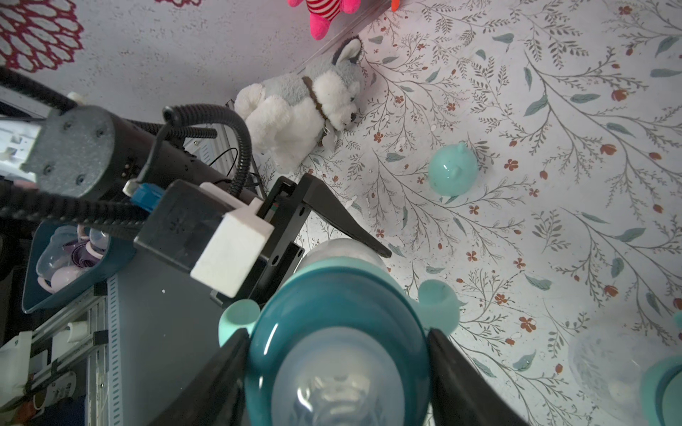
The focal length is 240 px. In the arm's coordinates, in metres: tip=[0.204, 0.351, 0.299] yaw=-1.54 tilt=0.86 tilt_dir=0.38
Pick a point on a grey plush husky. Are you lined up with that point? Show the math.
Grey plush husky: pixel (285, 107)
Going straight down, the gripper lands at: (339, 344)
Gap right in the image ~ -0.159 m
Gap up in the image ~ 0.286 m
Image right, in the arm's axes = (cos(yaw), sin(yaw)) = (cos(-1.54), sin(-1.54)) = (0.031, -1.000)
Image up, in the arm's axes = (-sin(yaw), cos(yaw)) = (1.000, 0.031)
Move = gap right * image right + gap up * image up = -0.159 * (0.031, -1.000) + 0.286 * (1.000, 0.031) = (0.281, 0.168) m
Target = tip + move = (0.204, 0.351) + (0.281, 0.168) = (0.485, 0.519) m
Length of the move = sqrt(0.281**2 + 0.168**2) = 0.327 m
Lined up (within 0.02 m)? 0.327 >= 0.02, so no
